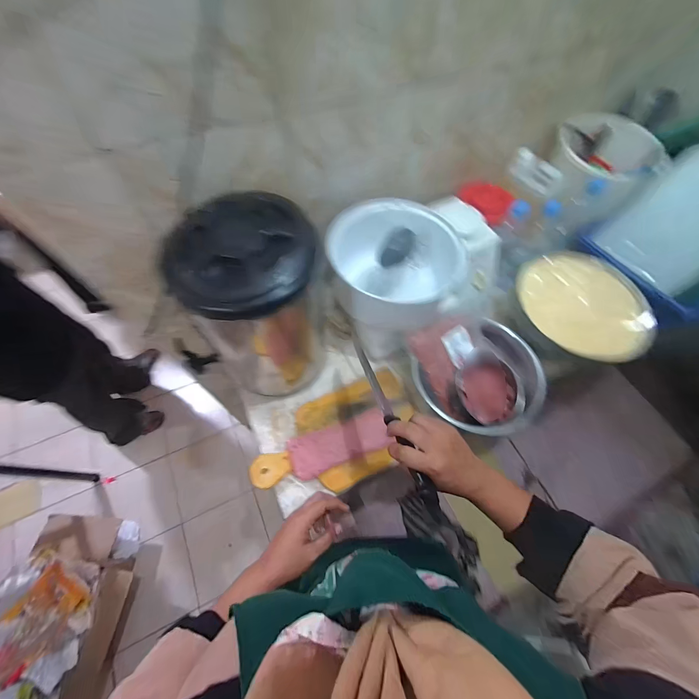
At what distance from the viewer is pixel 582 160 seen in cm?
68.6

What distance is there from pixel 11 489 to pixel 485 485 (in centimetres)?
193.7

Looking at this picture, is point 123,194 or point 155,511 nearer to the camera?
point 123,194

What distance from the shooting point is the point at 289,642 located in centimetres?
18.6

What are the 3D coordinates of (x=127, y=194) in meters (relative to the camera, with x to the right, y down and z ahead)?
(-0.325, -0.227, 0.447)

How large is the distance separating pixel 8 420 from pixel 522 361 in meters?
1.937

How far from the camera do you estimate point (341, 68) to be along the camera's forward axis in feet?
1.478

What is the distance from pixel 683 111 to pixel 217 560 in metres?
2.471

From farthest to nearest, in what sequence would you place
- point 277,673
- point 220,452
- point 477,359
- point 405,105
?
point 220,452 → point 477,359 → point 405,105 → point 277,673

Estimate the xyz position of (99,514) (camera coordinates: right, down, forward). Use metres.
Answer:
(-1.074, 0.707, 1.311)

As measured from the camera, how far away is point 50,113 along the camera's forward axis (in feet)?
1.156

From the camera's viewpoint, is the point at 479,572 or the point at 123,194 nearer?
the point at 123,194

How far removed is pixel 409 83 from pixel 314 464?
0.684 meters

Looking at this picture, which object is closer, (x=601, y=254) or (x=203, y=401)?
(x=601, y=254)

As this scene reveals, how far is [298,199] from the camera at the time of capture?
0.575 m

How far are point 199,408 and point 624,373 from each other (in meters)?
2.338

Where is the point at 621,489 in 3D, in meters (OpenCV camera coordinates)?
(1.296, 0.668, 1.453)

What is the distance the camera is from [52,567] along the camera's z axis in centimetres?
100.8

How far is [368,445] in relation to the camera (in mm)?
613

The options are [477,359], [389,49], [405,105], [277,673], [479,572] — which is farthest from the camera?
[479,572]

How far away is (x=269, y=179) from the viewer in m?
0.522

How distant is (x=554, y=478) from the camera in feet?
4.558

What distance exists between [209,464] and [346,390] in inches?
42.63
